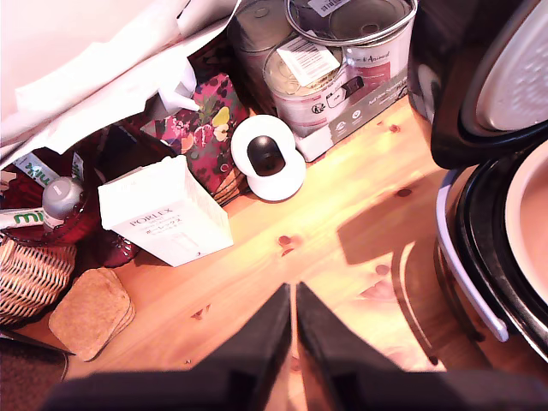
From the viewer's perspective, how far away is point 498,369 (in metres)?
0.377

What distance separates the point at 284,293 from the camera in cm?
11.9

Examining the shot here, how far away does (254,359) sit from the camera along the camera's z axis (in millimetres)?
84

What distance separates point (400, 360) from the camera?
0.408 meters

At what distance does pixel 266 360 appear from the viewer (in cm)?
8.4

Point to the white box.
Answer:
(167, 213)

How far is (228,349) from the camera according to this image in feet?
0.288

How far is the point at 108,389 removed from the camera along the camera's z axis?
0.184 ft

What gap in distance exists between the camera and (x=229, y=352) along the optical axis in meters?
0.087
